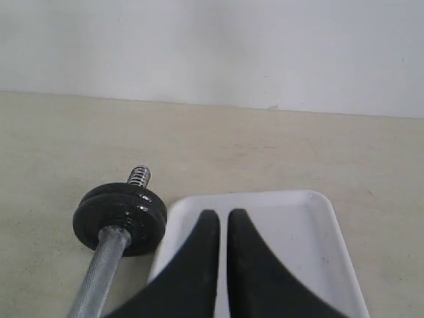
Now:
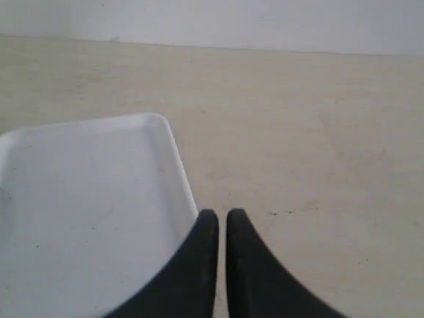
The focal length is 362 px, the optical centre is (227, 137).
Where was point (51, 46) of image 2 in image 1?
[218, 114]
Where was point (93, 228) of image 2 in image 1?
hidden
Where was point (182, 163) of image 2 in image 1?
[348, 254]
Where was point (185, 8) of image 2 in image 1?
[348, 79]
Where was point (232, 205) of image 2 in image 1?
out of view
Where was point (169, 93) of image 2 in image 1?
[329, 168]
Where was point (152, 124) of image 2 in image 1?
[312, 203]
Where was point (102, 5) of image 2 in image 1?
[266, 78]
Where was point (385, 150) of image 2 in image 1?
out of view
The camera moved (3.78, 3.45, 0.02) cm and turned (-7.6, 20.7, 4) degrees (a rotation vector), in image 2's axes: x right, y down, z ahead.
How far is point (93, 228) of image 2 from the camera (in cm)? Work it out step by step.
In image 1: hidden, so can't triangulate
Estimated depth: about 32.6 cm
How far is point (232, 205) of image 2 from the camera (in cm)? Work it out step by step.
In image 1: out of view, so can't triangulate
Estimated depth: about 35.5 cm
